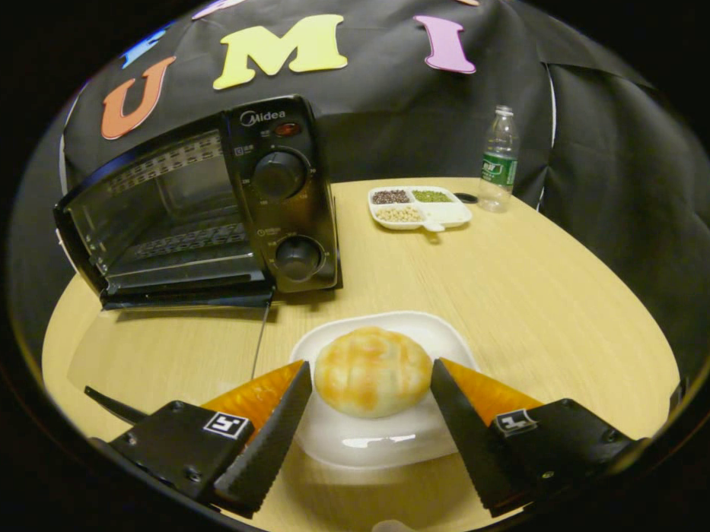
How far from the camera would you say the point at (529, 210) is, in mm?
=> 398 mm.
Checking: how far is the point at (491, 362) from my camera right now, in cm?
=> 17.6 cm.
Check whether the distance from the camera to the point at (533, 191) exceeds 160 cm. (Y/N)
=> N.
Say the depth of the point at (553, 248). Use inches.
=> 11.6 in.
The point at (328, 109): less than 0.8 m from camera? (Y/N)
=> Y.
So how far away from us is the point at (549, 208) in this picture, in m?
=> 0.699 m.
